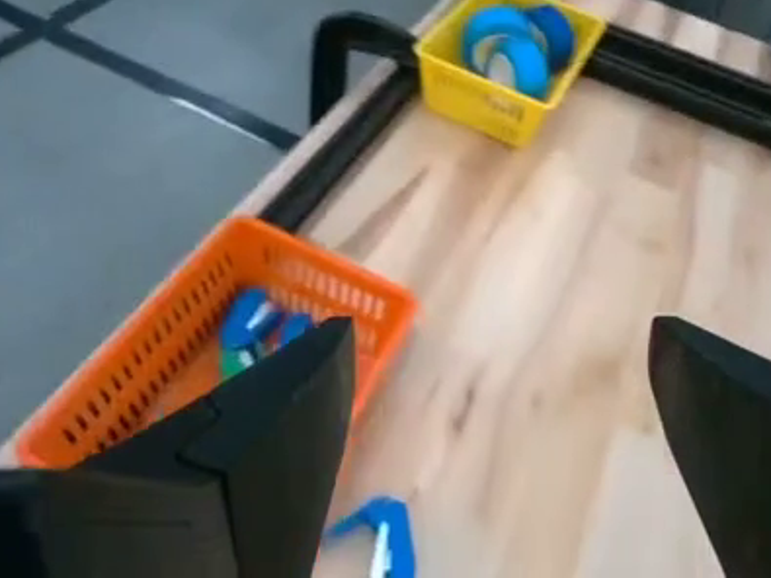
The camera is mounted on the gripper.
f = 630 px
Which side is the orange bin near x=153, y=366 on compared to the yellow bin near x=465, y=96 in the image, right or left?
left
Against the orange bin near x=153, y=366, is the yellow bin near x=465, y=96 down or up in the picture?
up
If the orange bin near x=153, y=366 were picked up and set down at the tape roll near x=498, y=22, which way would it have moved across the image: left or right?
right
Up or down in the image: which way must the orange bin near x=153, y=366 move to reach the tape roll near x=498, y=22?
up
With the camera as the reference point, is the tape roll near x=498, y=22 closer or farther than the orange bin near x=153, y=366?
farther
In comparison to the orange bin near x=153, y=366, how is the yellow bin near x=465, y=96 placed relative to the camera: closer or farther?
farther
